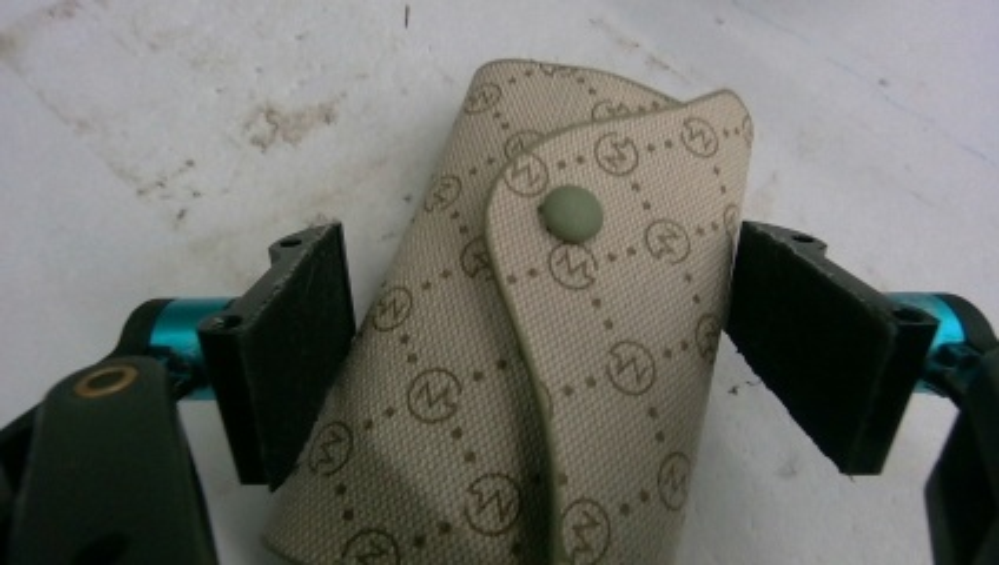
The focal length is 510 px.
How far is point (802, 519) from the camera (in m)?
0.100
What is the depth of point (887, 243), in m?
0.127
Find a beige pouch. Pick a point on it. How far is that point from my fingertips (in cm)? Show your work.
Where the fingertips would meet: pixel (538, 321), depth ~ 11.2 cm
Beige pouch: pixel (500, 450), depth ~ 7.4 cm
Forward = object depth - fingertip depth = 7.4 - 11.2 = -3.8 cm
Right of the fingertips ~ -0.9 cm
Down from the fingertips ~ 1.6 cm
Total distance = sqrt(forward**2 + right**2 + down**2) = sqrt((-3.8)**2 + (-0.9)**2 + 1.6**2) = 4.2 cm
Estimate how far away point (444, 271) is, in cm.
9.1
